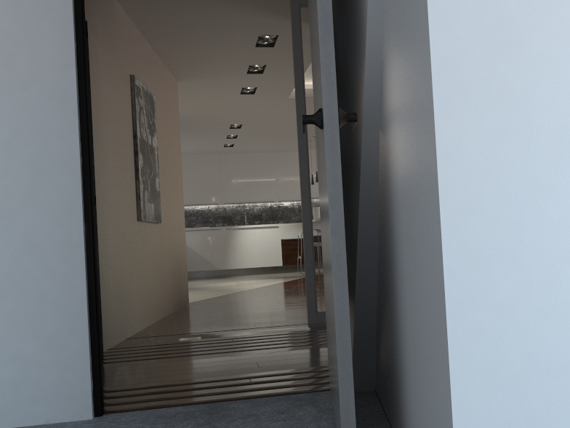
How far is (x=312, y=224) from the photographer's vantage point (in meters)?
4.84

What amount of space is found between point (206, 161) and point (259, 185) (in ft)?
3.83

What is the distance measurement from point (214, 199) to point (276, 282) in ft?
11.6

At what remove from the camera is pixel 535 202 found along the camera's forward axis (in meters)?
1.11

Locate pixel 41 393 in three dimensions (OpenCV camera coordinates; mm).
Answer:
(-901, 664, 2415)

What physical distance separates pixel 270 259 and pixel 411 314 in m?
11.4

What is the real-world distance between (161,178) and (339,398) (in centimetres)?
469

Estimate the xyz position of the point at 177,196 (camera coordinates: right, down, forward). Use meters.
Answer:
(-1.14, -0.19, 6.95)

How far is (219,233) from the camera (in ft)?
41.9

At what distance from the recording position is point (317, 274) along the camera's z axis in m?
4.83

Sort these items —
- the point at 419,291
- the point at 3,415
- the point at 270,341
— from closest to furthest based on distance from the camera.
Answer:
the point at 419,291, the point at 3,415, the point at 270,341

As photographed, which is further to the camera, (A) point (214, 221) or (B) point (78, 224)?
(A) point (214, 221)

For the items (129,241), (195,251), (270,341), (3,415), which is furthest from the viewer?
(195,251)

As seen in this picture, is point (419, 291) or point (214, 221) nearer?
point (419, 291)

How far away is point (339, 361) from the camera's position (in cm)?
169

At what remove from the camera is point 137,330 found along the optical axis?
194 inches

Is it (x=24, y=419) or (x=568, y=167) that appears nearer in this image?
(x=568, y=167)

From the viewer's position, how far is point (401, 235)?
5.26 ft

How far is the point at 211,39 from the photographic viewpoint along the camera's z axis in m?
5.91

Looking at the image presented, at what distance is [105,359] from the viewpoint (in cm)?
377

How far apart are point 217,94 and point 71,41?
18.3 ft

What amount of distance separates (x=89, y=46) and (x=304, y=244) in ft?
6.57

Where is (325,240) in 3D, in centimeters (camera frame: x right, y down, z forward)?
(14, 9, 215)
